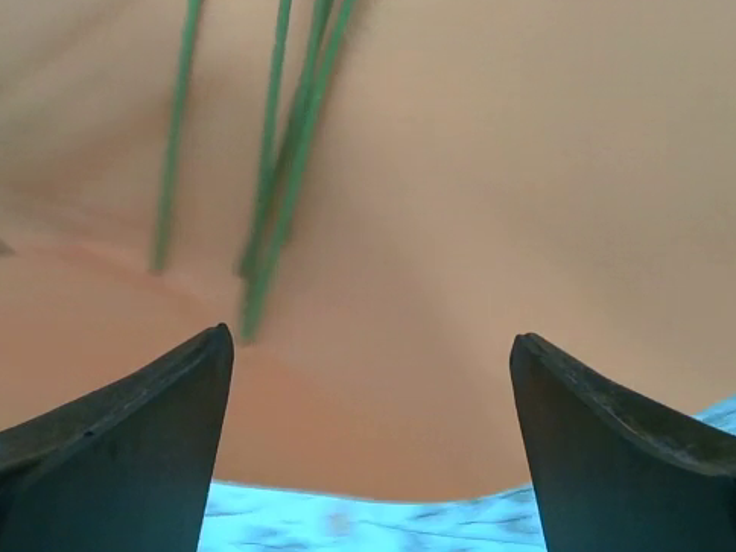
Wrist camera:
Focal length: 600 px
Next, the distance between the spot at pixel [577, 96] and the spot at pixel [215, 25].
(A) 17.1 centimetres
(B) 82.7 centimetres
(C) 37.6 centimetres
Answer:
A
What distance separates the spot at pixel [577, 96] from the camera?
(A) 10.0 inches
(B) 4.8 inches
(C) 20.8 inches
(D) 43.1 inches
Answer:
A
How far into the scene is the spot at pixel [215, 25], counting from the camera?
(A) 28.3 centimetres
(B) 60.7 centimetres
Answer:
A
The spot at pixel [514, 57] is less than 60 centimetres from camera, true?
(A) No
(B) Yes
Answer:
B
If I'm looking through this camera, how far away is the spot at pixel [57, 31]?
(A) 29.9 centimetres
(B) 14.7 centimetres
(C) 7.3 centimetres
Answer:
A
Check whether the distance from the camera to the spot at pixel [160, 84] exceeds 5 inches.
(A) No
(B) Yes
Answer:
B
